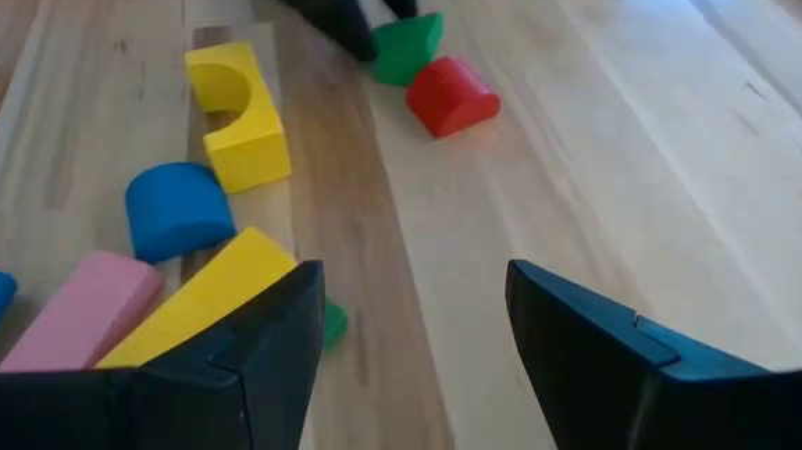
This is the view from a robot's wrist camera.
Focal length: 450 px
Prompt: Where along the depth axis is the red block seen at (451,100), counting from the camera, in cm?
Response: The camera sees the red block seen at (451,100) at a depth of 20.8 centimetres.

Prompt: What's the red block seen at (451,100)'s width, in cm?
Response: The span of the red block seen at (451,100) from edge to edge is 3.3 centimetres.

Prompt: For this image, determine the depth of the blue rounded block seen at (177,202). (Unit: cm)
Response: From where the picture was taken, the blue rounded block seen at (177,202) is about 16.7 centimetres away.

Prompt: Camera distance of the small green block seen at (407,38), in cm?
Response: In this image, the depth of the small green block seen at (407,38) is roughly 22.1 centimetres.

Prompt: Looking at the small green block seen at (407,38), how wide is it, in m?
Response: Measured across, the small green block seen at (407,38) comes to 0.028 metres.

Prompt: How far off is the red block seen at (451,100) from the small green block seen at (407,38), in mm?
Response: Between the small green block seen at (407,38) and the red block seen at (451,100), the distance is 40 millimetres.

